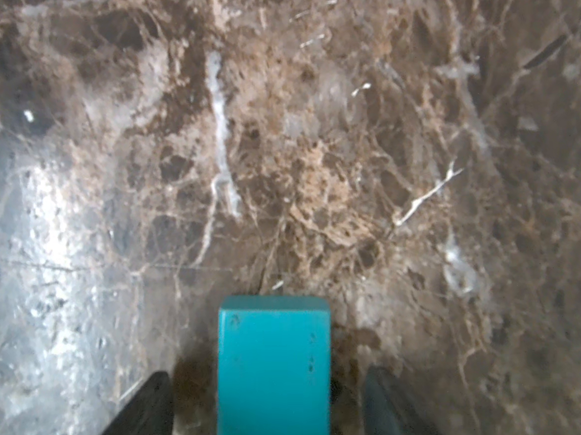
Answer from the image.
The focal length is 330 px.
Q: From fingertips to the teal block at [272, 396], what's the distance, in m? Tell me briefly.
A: Distance from the claw tips to the teal block at [272, 396] is estimated at 0.009 m.
